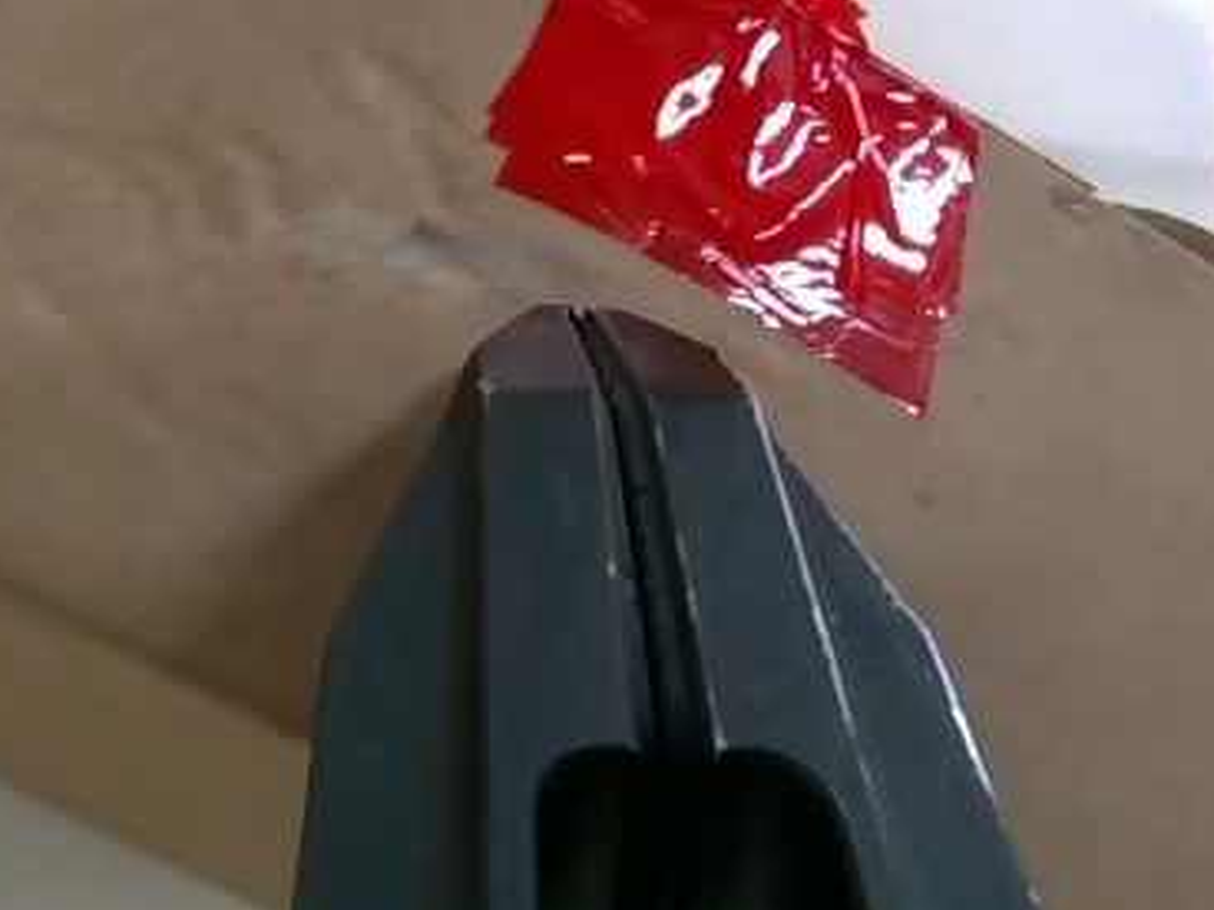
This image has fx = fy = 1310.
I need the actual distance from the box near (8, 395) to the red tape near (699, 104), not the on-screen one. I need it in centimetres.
approximately 6.8 cm
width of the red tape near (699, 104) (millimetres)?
approximately 47 mm
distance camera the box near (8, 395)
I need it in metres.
approximately 0.088 m
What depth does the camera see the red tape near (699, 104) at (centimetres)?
approximately 12.5 cm
